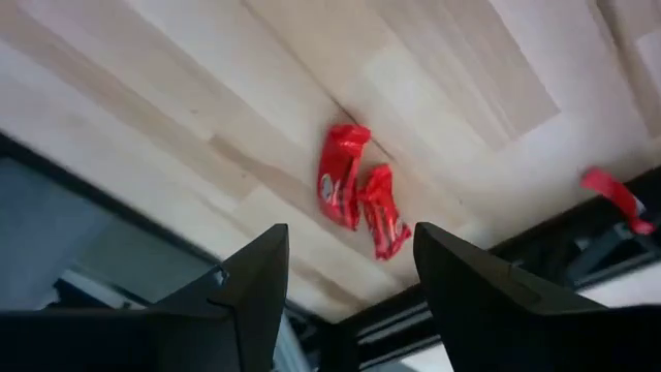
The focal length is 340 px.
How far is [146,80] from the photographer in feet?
0.672

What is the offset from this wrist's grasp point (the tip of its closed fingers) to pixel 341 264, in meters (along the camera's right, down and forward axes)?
(0.001, 0.053, 0.194)

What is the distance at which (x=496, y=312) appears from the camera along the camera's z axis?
6.6 centimetres

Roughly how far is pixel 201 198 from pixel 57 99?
113mm

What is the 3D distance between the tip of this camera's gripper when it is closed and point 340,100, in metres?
0.119

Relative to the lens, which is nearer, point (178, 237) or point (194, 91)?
point (194, 91)

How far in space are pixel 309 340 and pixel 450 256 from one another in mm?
303

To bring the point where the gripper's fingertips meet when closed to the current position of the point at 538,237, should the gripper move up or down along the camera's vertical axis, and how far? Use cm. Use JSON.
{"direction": "down", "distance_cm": 2.2}

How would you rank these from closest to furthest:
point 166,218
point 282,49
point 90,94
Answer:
point 282,49
point 90,94
point 166,218

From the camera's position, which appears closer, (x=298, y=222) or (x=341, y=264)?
(x=298, y=222)

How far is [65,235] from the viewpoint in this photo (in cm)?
27.0

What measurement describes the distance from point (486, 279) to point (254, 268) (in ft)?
0.160

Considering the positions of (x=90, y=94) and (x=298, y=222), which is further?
(x=298, y=222)

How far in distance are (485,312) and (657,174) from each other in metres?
0.240

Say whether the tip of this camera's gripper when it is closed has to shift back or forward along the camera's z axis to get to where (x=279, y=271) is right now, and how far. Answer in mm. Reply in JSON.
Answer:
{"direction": "back", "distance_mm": 22}

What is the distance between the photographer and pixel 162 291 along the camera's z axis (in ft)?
1.010

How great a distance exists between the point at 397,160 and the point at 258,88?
10.2cm

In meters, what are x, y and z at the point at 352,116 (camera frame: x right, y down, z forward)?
(0.015, -0.043, 0.212)

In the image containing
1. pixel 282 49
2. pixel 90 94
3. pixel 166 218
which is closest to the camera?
pixel 282 49

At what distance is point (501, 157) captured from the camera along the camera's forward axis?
223mm

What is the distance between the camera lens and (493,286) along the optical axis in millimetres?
66

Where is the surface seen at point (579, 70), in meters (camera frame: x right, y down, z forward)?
(0.140, -0.063, 0.184)

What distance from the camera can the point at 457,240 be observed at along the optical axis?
91 mm

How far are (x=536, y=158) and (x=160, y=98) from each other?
0.248m

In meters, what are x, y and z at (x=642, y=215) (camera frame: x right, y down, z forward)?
(0.209, 0.021, 0.221)

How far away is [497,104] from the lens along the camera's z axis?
0.200 m

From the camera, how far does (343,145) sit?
8.10 inches
